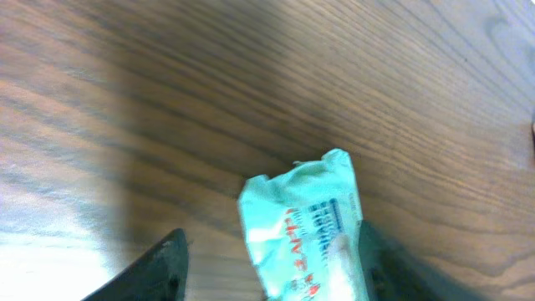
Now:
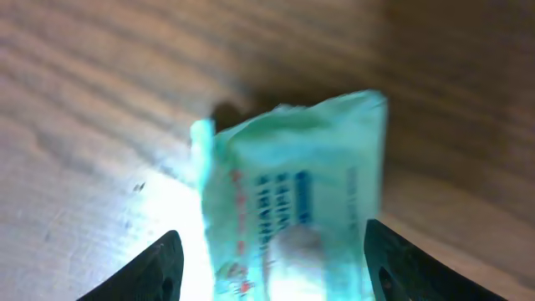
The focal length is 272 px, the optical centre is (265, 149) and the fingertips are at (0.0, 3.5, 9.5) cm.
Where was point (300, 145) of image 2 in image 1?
[322, 184]
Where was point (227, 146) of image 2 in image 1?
[284, 189]
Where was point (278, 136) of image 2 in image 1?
[308, 180]
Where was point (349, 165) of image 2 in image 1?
[348, 192]
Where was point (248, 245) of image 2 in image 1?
[310, 257]
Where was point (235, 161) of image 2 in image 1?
[291, 199]
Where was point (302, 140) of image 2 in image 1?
[322, 181]
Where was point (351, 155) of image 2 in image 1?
[348, 186]
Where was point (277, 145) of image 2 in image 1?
[312, 185]
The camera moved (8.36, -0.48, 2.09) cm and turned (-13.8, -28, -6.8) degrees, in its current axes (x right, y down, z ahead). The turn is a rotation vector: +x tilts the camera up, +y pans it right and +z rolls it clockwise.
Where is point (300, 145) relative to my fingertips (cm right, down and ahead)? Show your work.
Match in image 1: (322, 184)
Lens distortion: small
Corrected for the turn = (322, 184) rotated by (13.8, 28, 6.8) degrees = (489, 135)
Shift in x = 489 - 300 = 189 px
Pixels from centre = 489 - 265 = 224 px
Depth = (focal length × move right - pixels from centre × move ahead) / shift = (272 × 8.36 - 224 × 2.09) / 189 = (2273.92 - 468.16) / 189 = 1805.76 / 189 = 9.6 cm
Right of the camera = (x - centre x) × depth / focal length = (300 - 265) × 9.6 / 272 = 1.2 cm
Down from the camera = (y - centre y) × depth / focal length = (145 - 149) × 9.6 / 272 = -0.1 cm
From the fingertips = (right, down, depth) - fingertips = (1.2, -0.1, 9.6) - (0.0, 3.5, 9.5) = (1.2, -3.6, 0.1) cm
Would the fingertips close on that exact spot? no
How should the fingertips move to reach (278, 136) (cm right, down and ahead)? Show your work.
Match in image 1: (308, 180)
Lens distortion: small
Corrected for the turn = (308, 180) rotated by (13.8, 28, 6.8) degrees = (469, 128)
Shift in x = 469 - 278 = 191 px
Pixels from centre = 469 - 265 = 204 px
Depth = (focal length × move right - pixels from centre × move ahead) / shift = (272 × 8.36 - 204 × 2.09) / 191 = (2273.92 - 426.36) / 191 = 1847.56 / 191 = 9.7 cm
Right of the camera = (x - centre x) × depth / focal length = (278 - 265) × 9.7 / 272 = 0.5 cm
Down from the camera = (y - centre y) × depth / focal length = (136 - 149) × 9.7 / 272 = -0.5 cm
From the fingertips = (right, down, depth) - fingertips = (0.5, -0.5, 9.7) - (0.0, 3.5, 9.5) = (0.5, -4.0, 0.2) cm
Would the fingertips close on that exact spot? no
